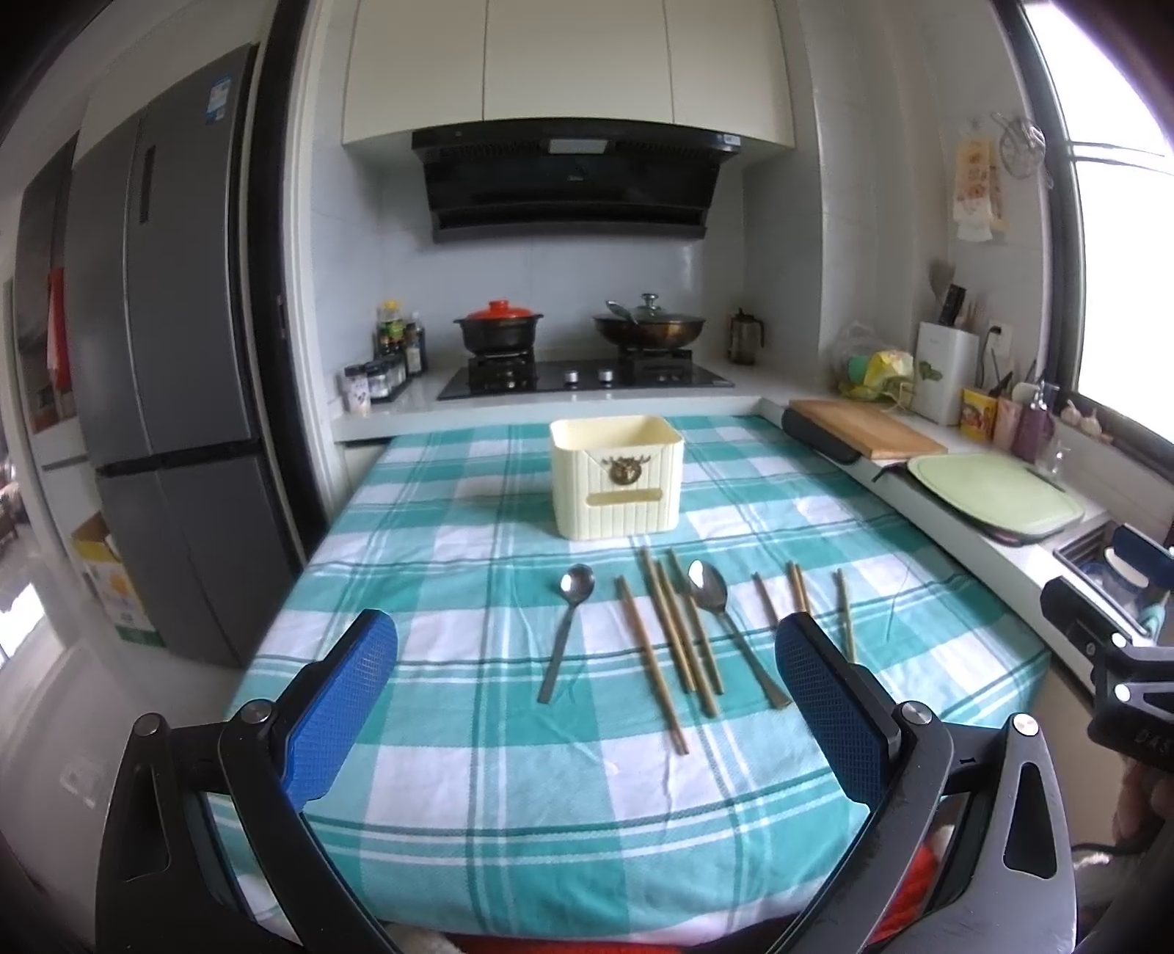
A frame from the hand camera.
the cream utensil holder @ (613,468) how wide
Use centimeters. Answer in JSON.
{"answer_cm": 16.2}
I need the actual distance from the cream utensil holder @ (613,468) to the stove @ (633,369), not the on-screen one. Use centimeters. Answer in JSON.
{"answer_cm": 75.3}
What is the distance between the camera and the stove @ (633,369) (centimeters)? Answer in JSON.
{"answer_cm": 122.8}
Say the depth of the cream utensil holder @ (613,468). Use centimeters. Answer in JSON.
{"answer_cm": 54.7}
